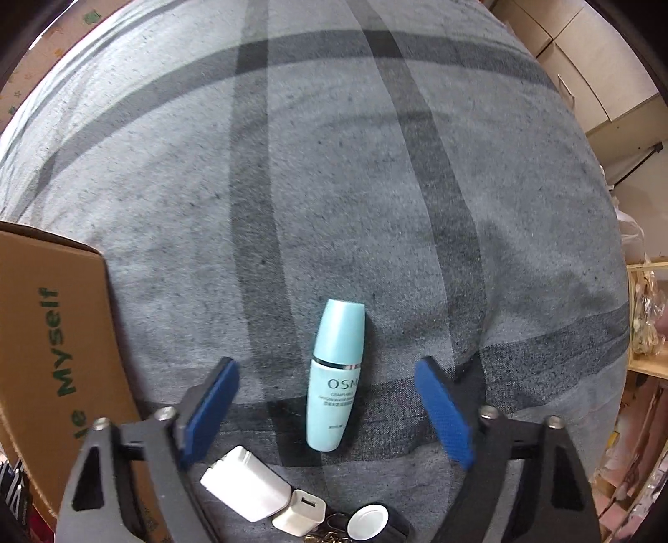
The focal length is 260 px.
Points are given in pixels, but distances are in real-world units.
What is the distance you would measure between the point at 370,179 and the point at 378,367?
11.0cm

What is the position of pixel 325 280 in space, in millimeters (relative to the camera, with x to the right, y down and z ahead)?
(-3, -4, 141)

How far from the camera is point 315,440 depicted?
12.7cm

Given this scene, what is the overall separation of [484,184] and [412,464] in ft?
0.635

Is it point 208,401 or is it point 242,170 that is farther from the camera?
point 242,170

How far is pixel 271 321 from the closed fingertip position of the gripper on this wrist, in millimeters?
40

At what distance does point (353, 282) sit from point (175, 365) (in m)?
0.125

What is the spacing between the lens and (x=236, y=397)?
0.458ft

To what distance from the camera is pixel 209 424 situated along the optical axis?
7.3cm

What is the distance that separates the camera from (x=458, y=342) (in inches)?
5.43

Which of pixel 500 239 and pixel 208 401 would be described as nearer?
pixel 208 401

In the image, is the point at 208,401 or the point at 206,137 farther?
the point at 206,137

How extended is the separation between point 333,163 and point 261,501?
0.220 meters

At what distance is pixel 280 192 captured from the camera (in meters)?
0.143

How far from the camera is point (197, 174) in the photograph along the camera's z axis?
0.472ft

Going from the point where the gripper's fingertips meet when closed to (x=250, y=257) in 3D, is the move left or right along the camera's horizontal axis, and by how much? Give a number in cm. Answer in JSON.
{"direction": "left", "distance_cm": 4.7}

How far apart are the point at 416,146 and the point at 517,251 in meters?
0.097

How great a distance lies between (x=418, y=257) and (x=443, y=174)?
0.059 m

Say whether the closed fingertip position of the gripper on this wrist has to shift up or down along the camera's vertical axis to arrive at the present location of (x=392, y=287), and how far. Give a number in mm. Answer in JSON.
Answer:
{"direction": "up", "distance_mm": 37}

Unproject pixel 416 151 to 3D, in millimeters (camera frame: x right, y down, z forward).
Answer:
(56, -89, 143)

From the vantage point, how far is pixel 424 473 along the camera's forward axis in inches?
5.32

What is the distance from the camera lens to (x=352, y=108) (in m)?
0.145

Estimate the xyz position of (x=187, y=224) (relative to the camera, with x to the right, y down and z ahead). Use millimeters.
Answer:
(-91, -41, 143)

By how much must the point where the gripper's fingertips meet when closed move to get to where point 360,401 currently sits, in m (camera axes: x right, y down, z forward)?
(0.017, 0.029, 0.009)

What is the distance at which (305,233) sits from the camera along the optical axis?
0.142 metres
